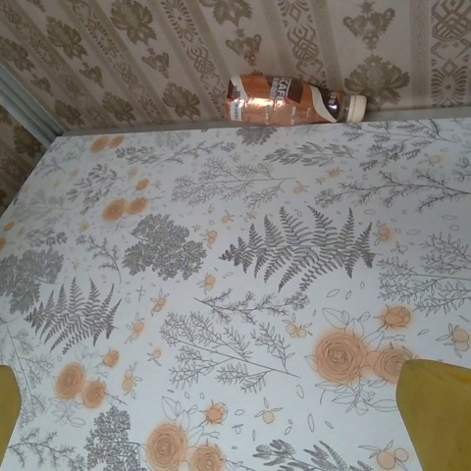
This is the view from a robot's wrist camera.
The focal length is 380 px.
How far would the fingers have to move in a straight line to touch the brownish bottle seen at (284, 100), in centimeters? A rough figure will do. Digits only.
42
